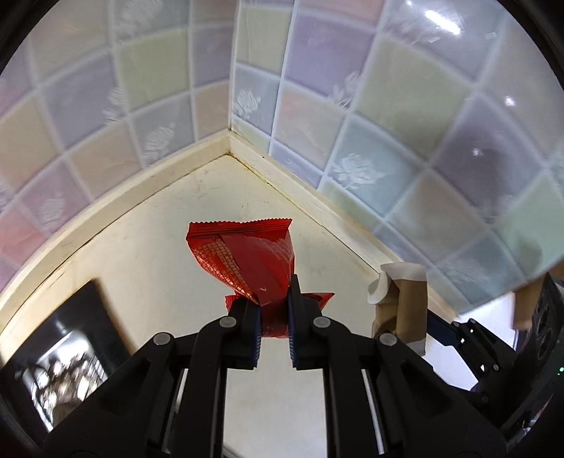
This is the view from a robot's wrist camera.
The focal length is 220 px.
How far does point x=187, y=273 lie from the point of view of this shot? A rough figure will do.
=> That's 10 inches.
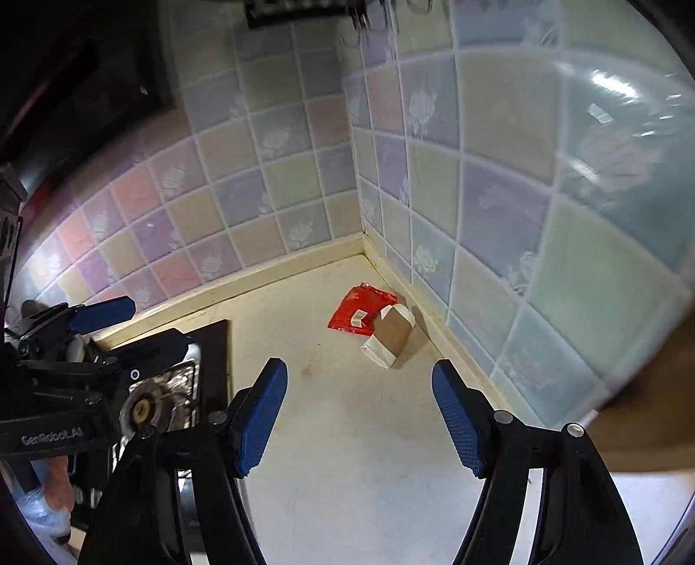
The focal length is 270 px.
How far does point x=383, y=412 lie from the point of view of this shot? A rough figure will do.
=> That's 12 inches.
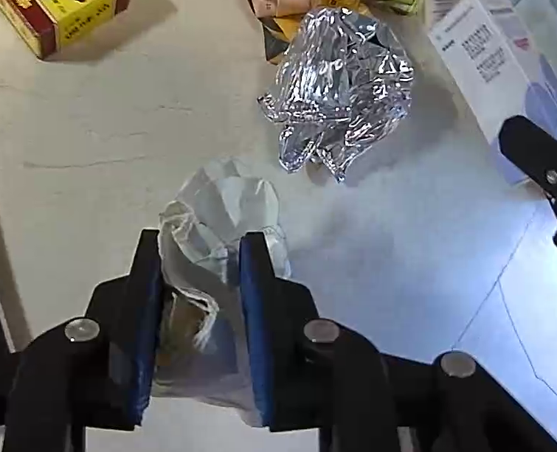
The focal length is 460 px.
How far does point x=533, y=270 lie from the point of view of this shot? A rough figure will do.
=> That's 12 inches.
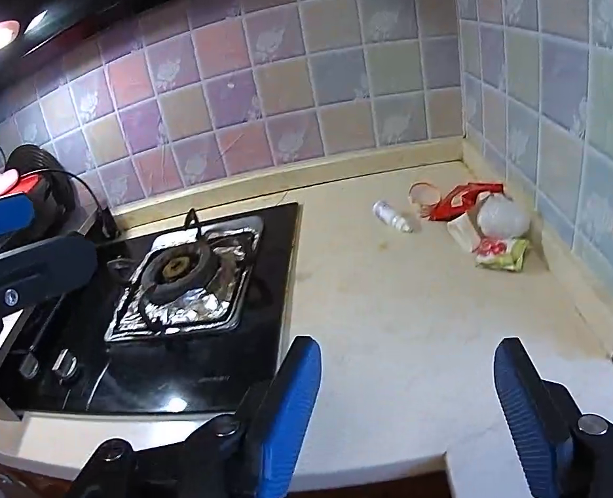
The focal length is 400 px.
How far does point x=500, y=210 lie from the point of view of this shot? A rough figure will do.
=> That's 19 inches.
